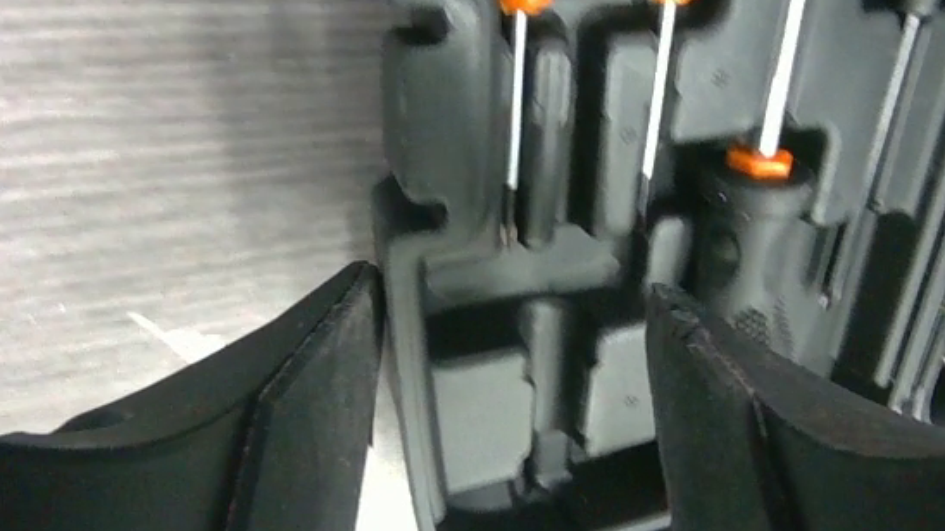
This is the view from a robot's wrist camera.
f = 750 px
The lateral shift required before the jaws line up with the case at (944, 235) is 0.11 m to the right.
In the pointing direction, the distance still to close between the jaws and the case is 0.04 m.
